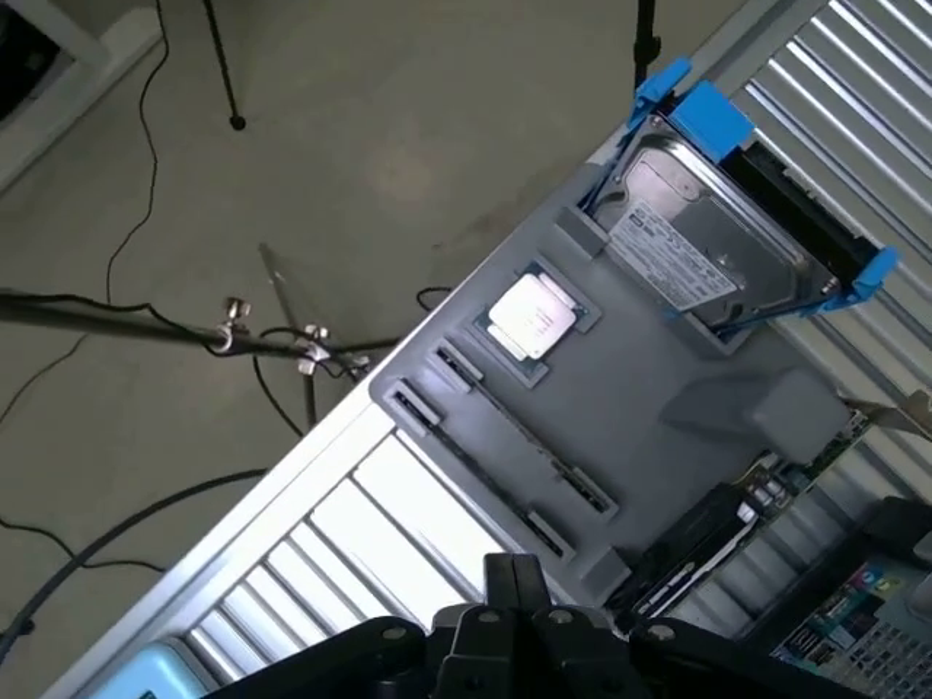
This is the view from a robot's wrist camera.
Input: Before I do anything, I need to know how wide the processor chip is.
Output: I'd put it at 4.4 cm.
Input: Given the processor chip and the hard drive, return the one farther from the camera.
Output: Farther: the processor chip
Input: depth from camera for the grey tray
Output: Roughly 34.4 cm.
